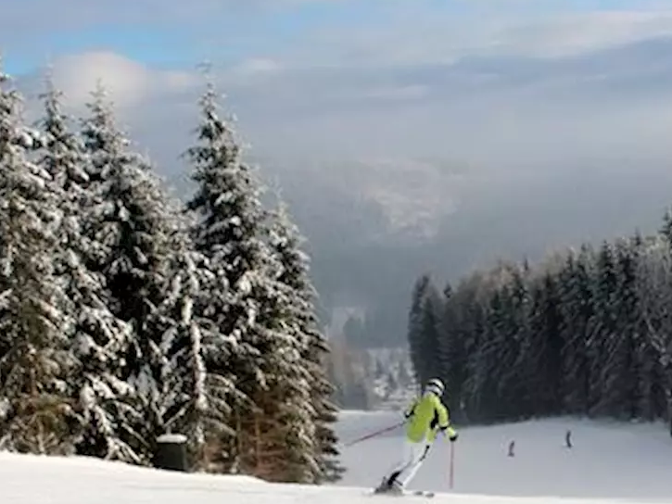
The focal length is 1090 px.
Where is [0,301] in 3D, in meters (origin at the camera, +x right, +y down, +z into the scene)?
(-7.45, 1.11, 24.84)

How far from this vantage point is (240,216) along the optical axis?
3130 centimetres

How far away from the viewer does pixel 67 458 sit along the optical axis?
72.4ft

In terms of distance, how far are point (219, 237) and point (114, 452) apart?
6890 millimetres

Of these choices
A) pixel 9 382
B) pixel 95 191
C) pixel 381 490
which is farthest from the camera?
pixel 95 191

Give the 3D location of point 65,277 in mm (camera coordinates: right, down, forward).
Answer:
(-6617, 628, 27266)

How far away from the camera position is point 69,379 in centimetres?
2756

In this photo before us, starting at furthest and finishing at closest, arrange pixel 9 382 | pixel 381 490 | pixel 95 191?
1. pixel 95 191
2. pixel 9 382
3. pixel 381 490

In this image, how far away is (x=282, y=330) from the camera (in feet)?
107

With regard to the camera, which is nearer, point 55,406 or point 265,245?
point 55,406

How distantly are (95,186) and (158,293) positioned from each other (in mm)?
3467

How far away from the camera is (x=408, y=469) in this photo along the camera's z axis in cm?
1688

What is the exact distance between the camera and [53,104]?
3031 cm

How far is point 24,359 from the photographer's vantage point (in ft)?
83.3

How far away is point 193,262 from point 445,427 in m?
14.6

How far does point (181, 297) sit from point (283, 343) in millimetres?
4311

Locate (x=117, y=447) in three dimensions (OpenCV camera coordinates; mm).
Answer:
(-5485, 4910, 27852)

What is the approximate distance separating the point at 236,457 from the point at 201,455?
2.27 metres

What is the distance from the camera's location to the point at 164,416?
100 feet

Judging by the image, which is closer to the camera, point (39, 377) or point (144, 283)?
point (39, 377)

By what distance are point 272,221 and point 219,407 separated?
694cm

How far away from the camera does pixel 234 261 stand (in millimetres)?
31315
